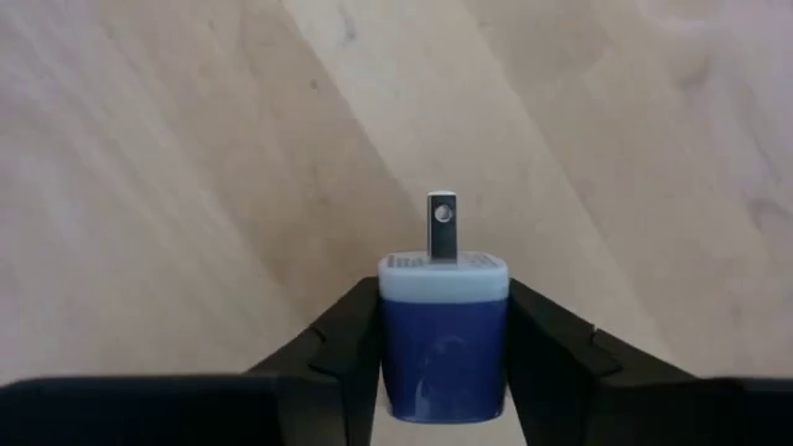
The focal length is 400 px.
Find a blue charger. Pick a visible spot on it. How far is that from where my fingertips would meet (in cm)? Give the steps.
Where the fingertips would meet: pixel (437, 293), depth ≈ 10.9 cm
Blue charger: pixel (444, 286), depth ≈ 8.5 cm
Ahead = object depth - fingertip depth = 8.5 - 10.9 = -2.4 cm
Right of the fingertips ≈ -0.1 cm
Down from the fingertips ≈ -0.5 cm
Distance = sqrt(ahead^2 + right^2 + down^2) = sqrt((-2.4)^2 + (-0.1)^2 + (-0.5)^2) = 2.5 cm
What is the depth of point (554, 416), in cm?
7.1
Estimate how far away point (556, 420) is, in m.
0.070
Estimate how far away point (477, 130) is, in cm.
12.5
